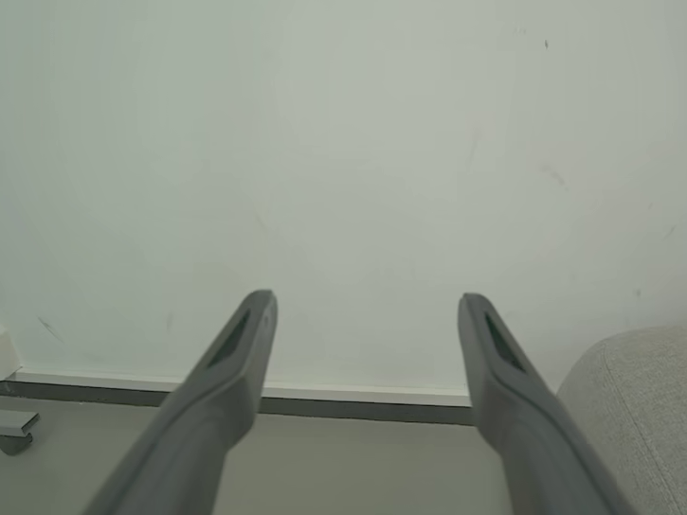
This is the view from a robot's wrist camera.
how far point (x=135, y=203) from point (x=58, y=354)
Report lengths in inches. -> 15.7
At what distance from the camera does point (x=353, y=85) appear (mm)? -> 622
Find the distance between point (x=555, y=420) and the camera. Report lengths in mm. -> 69
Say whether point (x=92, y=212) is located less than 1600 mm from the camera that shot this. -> yep
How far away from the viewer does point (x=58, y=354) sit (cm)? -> 92.9
